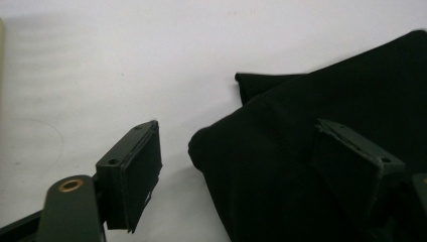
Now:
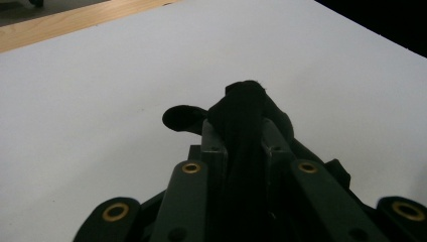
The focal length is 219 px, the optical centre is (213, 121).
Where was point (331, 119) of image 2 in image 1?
out of view
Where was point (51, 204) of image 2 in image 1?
[120, 74]
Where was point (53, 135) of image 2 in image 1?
[134, 14]
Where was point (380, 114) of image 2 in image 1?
out of view
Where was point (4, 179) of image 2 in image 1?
[80, 41]
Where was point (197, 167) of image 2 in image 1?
on the gripper
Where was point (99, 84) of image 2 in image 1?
out of view
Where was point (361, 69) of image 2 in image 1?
out of view
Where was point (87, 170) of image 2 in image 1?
[163, 53]
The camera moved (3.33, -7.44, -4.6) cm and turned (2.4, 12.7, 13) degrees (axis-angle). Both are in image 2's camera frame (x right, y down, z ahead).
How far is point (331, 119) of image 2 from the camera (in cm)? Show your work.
In image 1: out of view, so can't triangulate
Depth by eye ≈ 26.5 cm
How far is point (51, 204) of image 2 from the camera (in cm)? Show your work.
In image 1: (120, 74)
Lens distortion: small
With the camera's turn undone = (120, 74) rotated by (-2.4, -12.7, -13) degrees = (48, 109)
Shift in y = 109 - 204 = -95 px
Pixels from centre = 109 - 121 = -12 px
Depth = (focal length × move down - pixels from centre × move ahead) / shift = (219 × (-7.44) - (-12) × (-4.6)) / (-95) = (-1629.36 - 55.2) / (-95) = -1684.56 / (-95) = 17.7 cm
